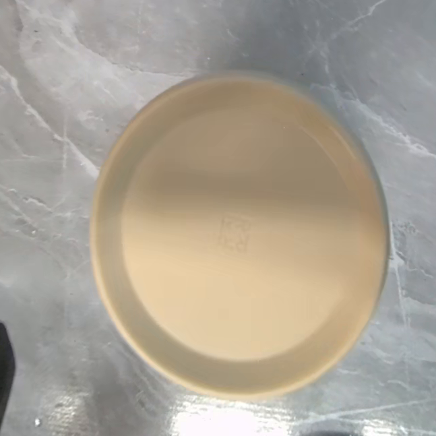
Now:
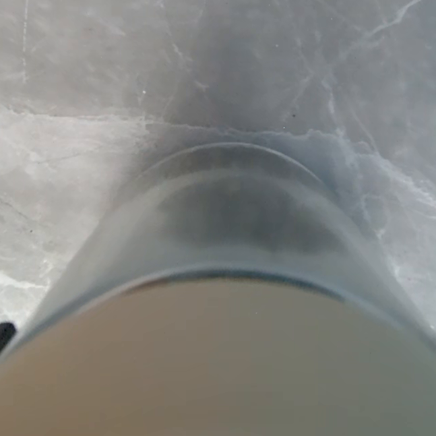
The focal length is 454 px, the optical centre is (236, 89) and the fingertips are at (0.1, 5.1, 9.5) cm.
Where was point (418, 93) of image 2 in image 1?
[385, 60]
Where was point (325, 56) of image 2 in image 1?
[322, 36]
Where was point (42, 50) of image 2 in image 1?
[149, 32]
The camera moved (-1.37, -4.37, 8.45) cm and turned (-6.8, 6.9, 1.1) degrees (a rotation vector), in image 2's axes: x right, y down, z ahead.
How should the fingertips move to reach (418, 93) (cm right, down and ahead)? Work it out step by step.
In image 1: (385, 60)
Lens distortion: small
Without the rotation = (385, 60) rotated by (6.8, -6.9, -1.1) degrees = (327, 5)
Shift in x = 327 - 418 = -91 px
Pixels from centre = 327 - 236 = 91 px
Depth = (focal length * move right - pixels from centre * move ahead) / shift = (454 * (-1.37) - 91 * 8.45) / (-91) = (-621.98 - 768.95) / (-91) = -1390.93 / (-91) = 15.3 cm
Right of the camera = (x - centre x) * depth / focal length = (418 - 236) * 15.3 / 454 = 6.1 cm
Down from the camera = (y - centre y) * depth / focal length = (93 - 89) * 15.3 / 454 = 0.1 cm
From the fingertips = (right, down, depth) - fingertips = (6.1, 0.1, 15.3) - (0.1, 5.1, 9.5) = (6.0, -5.0, 5.8) cm
Between the fingers? no
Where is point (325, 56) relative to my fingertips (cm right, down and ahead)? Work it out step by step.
In image 1: (322, 36)
Lens distortion: small
Without the rotation = (322, 36) rotated by (6.8, -6.9, -1.1) degrees = (266, -20)
Shift in y = -20 - 56 = -76 px
Pixels from centre = -20 - 89 = -109 px
Depth = (focal length * move down - pixels from centre * move ahead) / shift = (454 * (-4.37) - (-109) * 8.45) / (-76) = (-1983.98 - (-921.05)) / (-76) = -1062.93 / (-76) = 14.0 cm
Right of the camera = (x - centre x) * depth / focal length = (325 - 236) * 14.0 / 454 = 2.7 cm
Down from the camera = (y - centre y) * depth / focal length = (56 - 89) * 14.0 / 454 = -1.0 cm
From the fingertips = (right, down, depth) - fingertips = (2.7, -1.0, 14.0) - (0.1, 5.1, 9.5) = (2.6, -6.1, 4.5) cm
Between the fingers? no
